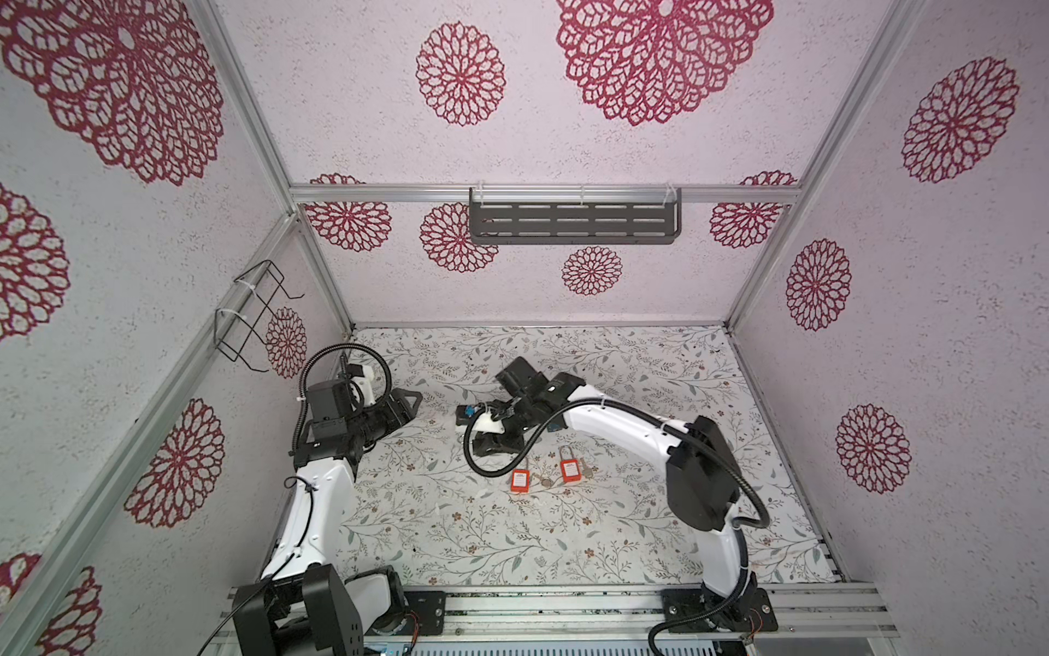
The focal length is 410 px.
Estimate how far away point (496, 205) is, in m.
0.95
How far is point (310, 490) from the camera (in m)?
0.51
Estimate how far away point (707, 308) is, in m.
1.25
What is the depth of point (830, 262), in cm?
89.8
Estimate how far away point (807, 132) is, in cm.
85.9
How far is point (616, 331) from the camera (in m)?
1.23
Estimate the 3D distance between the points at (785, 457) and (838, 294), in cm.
40.5
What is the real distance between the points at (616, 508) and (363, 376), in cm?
59.6
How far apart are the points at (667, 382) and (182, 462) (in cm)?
106.1
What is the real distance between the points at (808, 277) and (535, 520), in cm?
85.3
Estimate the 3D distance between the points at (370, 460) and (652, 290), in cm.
89.4
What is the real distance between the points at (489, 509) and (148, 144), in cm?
85.4
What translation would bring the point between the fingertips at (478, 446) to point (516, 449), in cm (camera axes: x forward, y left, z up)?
-7.6, -7.9, 1.1
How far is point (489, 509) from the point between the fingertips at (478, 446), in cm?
15.8
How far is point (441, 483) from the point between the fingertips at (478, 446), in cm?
16.4
